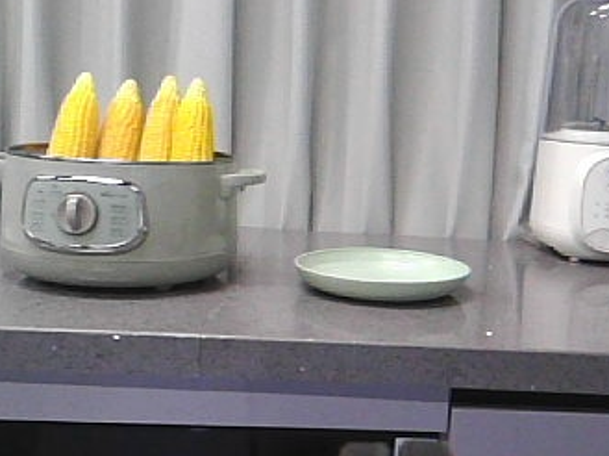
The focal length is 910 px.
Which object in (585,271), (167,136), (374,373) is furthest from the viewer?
(585,271)

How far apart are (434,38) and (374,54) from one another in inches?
3.81

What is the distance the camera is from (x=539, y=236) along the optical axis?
4.306 feet

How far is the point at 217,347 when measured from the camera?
814 mm

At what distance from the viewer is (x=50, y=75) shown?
4.677 feet

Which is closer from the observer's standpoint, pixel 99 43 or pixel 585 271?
pixel 585 271

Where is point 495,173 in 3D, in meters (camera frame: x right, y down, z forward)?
(0.298, -0.086, 1.422)

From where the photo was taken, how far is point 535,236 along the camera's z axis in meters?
1.338

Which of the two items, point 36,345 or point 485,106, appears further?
point 485,106

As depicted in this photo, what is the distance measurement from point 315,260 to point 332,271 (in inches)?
0.92

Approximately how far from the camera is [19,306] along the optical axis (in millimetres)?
896

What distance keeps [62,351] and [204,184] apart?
233 millimetres

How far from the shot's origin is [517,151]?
1.408 m

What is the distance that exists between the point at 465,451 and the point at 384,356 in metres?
0.122

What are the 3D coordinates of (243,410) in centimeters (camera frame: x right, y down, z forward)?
(-5.5, 16.6, 83.7)

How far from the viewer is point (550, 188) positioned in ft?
4.180

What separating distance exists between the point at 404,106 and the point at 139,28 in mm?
407

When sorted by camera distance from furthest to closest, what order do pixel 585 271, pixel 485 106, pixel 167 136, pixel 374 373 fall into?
1. pixel 485 106
2. pixel 585 271
3. pixel 167 136
4. pixel 374 373

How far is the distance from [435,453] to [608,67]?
1267 millimetres

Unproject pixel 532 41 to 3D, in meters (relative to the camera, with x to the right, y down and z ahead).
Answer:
(0.342, -0.280, 1.373)

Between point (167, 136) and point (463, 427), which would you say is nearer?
point (463, 427)

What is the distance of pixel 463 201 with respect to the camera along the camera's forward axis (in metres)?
1.418

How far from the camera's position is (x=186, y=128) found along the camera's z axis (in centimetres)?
106.1
